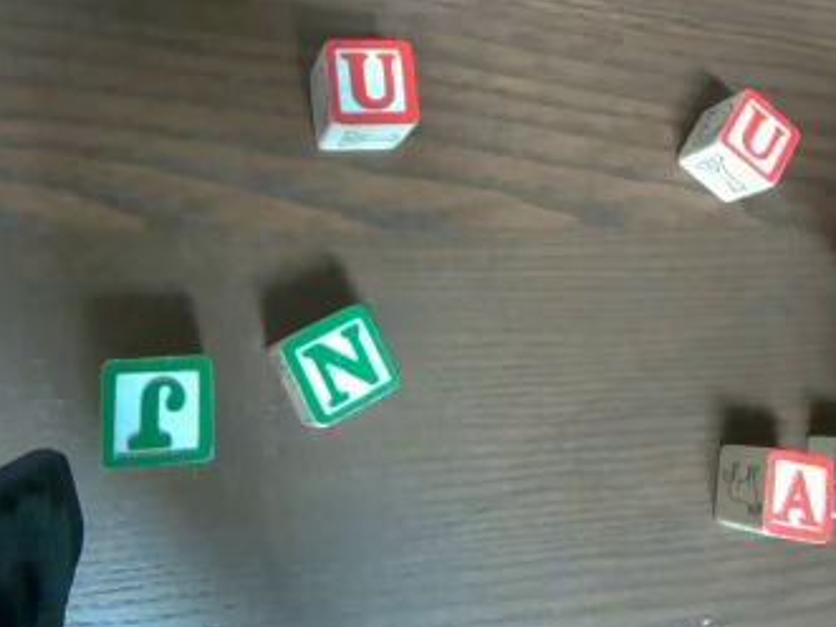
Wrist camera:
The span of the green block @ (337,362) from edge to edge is 0.032 m.
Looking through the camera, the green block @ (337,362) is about 0.252 m away.
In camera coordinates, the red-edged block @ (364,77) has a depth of 0.276 m.
